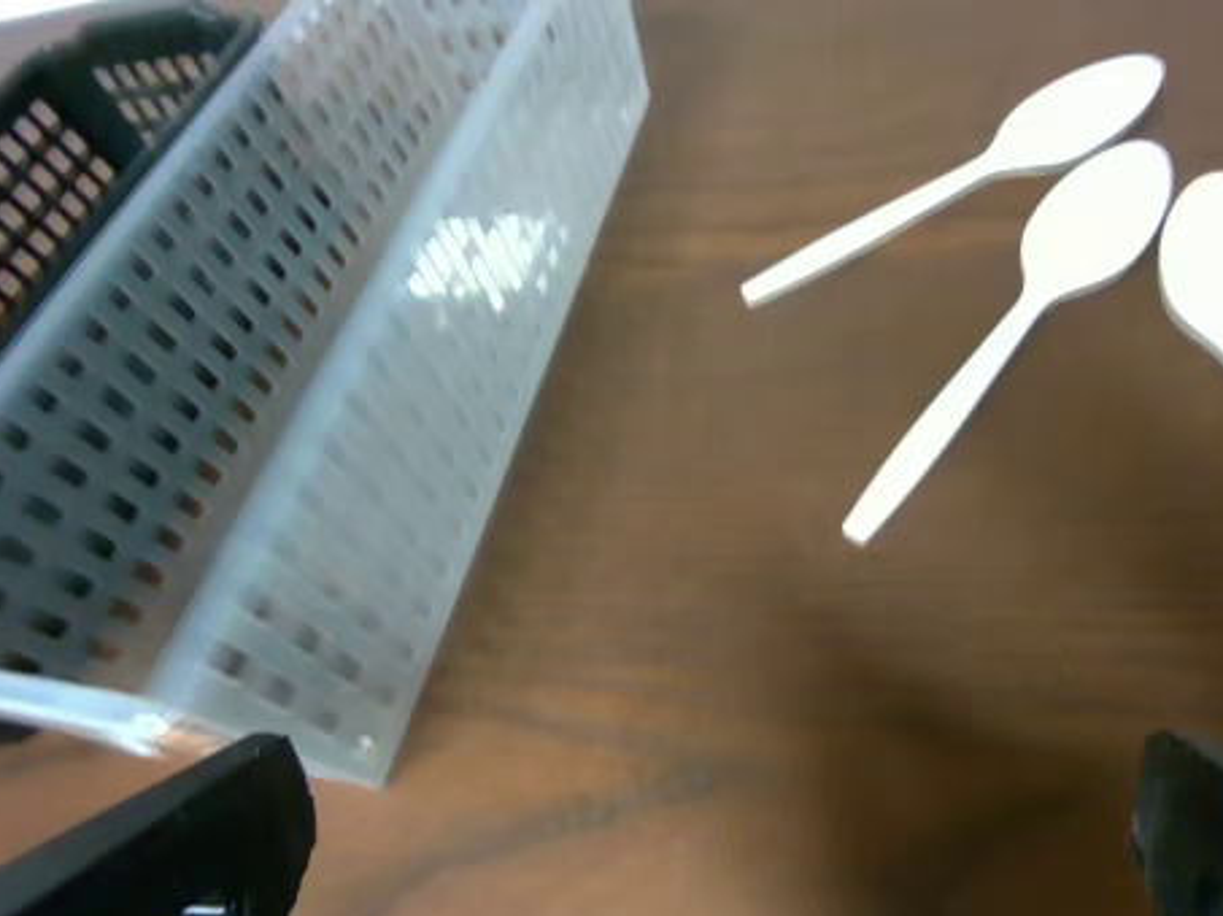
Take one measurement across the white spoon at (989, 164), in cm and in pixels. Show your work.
Physical size: about 17.9 cm
Opposite edges: (750, 302), (1162, 66)
Size in pixels = sqrt((1162 - 750)^2 + (302 - 66)^2) = 475 px
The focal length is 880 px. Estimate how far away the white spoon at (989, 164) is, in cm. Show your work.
Distance from the camera = focal length * physical size / size in pixels = 880 * 17.9 / 475 = 33.2 cm
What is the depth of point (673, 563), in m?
0.263
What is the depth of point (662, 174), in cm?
36.8
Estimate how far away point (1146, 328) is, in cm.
26.9
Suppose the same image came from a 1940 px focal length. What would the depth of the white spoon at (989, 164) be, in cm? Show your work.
Distance from the camera = focal length * physical size / size in pixels = 1940 * 17.9 / 475 = 73.1 cm
